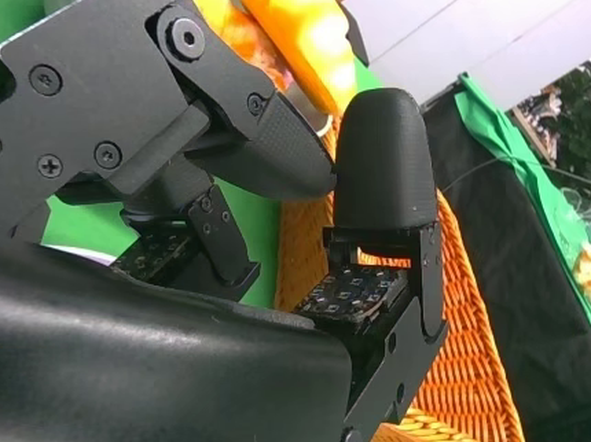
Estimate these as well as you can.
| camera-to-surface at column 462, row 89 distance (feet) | 4.1 |
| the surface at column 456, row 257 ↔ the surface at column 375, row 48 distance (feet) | 7.2 |
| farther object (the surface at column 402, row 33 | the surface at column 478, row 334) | surface at column 402, row 33 |
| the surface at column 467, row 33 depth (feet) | 8.0 |
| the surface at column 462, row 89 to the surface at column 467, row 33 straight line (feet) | 4.5 |
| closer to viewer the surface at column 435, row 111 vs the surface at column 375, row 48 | surface at column 435, row 111 |
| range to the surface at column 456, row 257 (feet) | 1.6 |
